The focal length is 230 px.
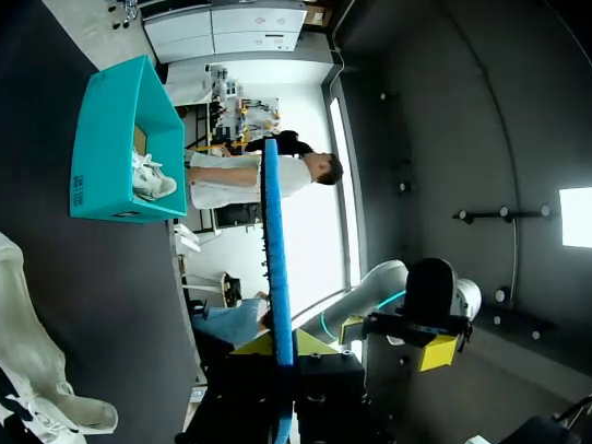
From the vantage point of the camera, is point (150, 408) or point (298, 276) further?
point (298, 276)

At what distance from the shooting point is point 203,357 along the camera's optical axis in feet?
5.277

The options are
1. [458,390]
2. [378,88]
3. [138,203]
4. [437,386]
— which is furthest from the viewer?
[378,88]

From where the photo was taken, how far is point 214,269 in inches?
117.17

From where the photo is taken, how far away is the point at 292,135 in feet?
8.387

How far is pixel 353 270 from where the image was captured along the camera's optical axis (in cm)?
316.0

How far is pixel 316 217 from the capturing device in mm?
3370

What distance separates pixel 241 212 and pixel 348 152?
5.438 ft

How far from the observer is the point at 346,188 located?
3.149 metres

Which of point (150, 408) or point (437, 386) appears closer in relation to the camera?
point (150, 408)

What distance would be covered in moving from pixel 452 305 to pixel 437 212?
277.3 centimetres

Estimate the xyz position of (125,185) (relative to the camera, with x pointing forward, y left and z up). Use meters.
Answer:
(0.273, 0.253, 0.061)

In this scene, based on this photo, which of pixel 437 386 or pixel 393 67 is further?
pixel 393 67

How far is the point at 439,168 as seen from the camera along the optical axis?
7.723 ft

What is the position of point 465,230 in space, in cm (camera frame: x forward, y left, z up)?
(203.0, -186.0, -4.5)

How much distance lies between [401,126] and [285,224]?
223.9 centimetres

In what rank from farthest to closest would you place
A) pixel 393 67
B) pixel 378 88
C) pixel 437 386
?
pixel 378 88
pixel 393 67
pixel 437 386

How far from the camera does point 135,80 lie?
0.276 meters

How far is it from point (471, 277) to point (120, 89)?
114.13 inches

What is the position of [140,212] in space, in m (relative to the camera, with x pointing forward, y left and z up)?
(0.392, 0.315, 0.025)

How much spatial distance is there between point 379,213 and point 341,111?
160.1 centimetres

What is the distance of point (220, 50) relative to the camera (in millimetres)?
2357

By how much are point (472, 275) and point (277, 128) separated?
127.48 inches
